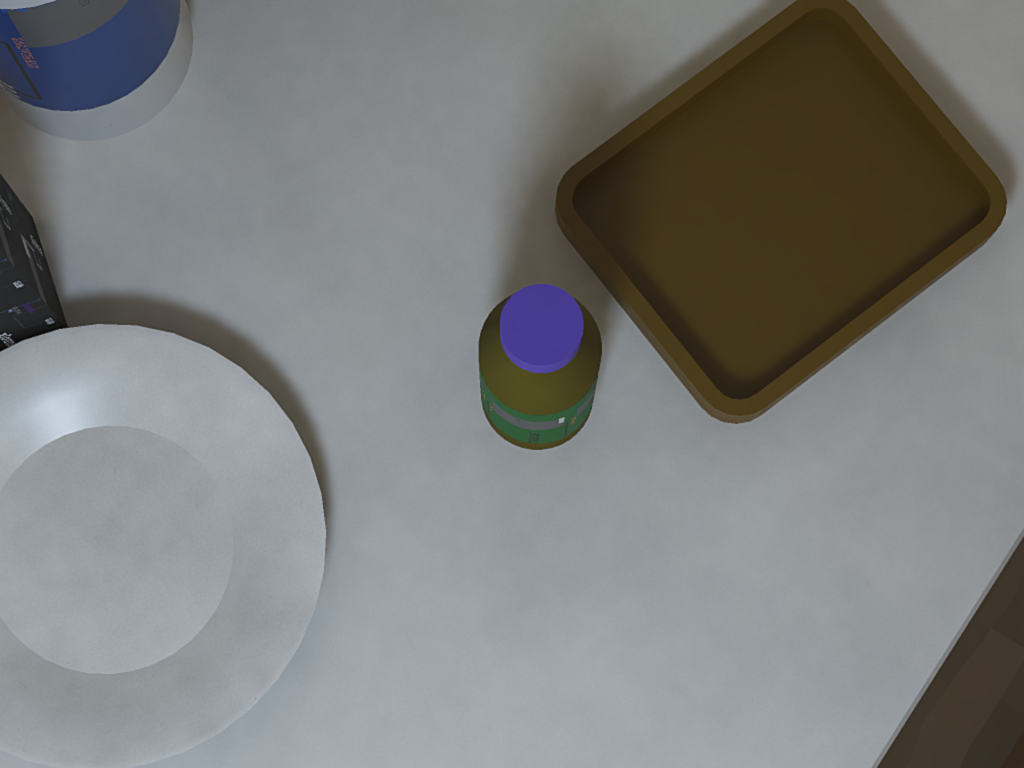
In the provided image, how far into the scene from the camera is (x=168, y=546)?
94.1 cm

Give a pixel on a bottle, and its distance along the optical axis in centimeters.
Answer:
(539,367), 83.3 centimeters

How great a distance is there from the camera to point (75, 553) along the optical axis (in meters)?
0.941

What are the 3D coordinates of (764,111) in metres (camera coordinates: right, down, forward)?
(0.106, -0.114, 0.979)

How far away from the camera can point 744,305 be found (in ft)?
3.159

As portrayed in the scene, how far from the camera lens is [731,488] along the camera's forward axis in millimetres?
951

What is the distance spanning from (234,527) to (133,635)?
0.059m

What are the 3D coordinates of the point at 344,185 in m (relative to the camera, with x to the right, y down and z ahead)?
(-0.070, -0.083, 0.976)

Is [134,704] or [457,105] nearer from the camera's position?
[134,704]

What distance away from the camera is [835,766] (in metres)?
0.928

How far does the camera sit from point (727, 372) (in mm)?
957

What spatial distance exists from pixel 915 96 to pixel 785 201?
0.069 m

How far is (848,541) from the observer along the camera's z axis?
94.6cm

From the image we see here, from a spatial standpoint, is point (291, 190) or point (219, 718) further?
point (291, 190)

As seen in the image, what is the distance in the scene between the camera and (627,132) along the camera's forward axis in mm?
963

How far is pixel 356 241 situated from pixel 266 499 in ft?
0.381

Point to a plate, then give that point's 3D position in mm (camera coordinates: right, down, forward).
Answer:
(144, 545), at (-148, 65, 942)

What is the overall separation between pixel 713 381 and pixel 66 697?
0.290m
